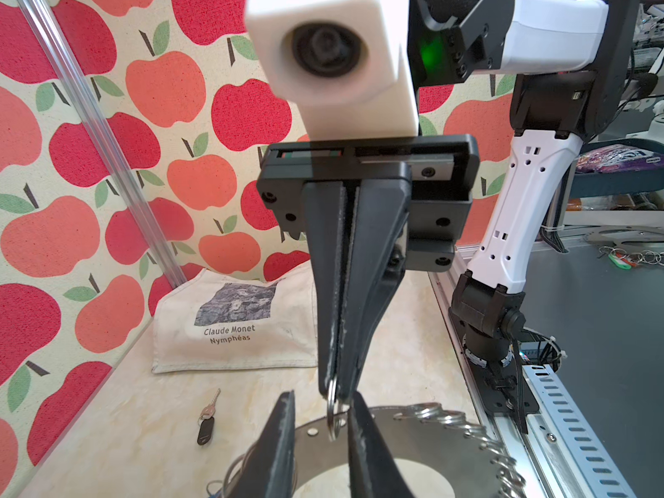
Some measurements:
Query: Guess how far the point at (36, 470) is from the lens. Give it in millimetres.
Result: 479
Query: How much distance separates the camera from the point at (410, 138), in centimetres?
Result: 13.1
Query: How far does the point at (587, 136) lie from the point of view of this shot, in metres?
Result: 0.345
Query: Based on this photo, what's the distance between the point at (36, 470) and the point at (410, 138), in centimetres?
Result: 77.1
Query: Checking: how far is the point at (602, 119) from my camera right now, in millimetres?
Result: 335
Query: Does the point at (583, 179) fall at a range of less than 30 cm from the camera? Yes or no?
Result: No.
